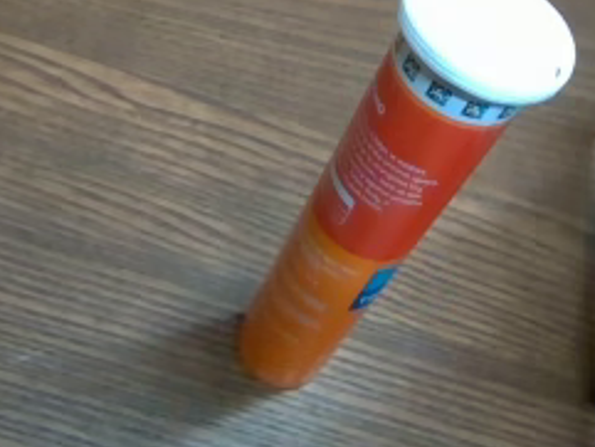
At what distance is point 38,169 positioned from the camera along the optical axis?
255mm

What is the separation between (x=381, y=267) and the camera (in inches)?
7.19

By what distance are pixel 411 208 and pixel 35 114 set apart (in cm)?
15.5

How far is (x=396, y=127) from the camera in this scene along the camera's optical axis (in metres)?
0.15

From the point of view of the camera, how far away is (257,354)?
0.23 meters

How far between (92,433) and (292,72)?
15.9 cm

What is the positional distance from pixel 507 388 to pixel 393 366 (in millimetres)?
39

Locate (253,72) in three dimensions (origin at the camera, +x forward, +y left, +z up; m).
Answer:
(0.307, 0.017, 0.059)

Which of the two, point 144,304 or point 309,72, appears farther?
point 309,72

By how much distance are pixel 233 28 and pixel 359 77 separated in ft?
0.18

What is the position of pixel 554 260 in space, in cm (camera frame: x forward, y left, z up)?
(30.2, -9.6, -1.3)

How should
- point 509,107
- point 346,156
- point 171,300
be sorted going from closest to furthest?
point 509,107
point 346,156
point 171,300

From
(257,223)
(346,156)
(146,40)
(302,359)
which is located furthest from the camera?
(146,40)

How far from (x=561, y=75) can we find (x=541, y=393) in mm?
156

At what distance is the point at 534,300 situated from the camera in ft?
0.94

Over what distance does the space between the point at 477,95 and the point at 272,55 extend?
0.19 m

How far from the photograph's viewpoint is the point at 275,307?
0.21 meters

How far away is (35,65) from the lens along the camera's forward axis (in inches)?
10.91

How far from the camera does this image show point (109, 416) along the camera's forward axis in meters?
0.22

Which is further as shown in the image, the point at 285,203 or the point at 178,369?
the point at 285,203

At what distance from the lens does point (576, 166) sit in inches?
13.21

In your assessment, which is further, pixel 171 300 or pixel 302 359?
pixel 171 300

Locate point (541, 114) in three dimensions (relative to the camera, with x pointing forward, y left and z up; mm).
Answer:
(347, -107, 48)
